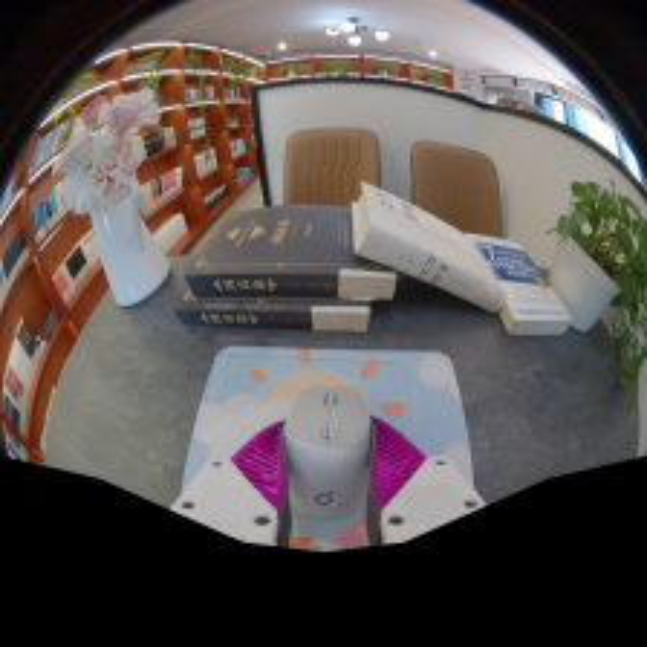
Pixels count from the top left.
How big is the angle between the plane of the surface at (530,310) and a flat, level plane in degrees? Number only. 2
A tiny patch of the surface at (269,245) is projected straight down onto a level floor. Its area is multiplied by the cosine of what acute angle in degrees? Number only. 2
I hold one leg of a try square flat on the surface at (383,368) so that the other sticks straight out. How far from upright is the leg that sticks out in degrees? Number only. 1
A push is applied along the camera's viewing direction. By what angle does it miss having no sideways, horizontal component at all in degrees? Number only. 42
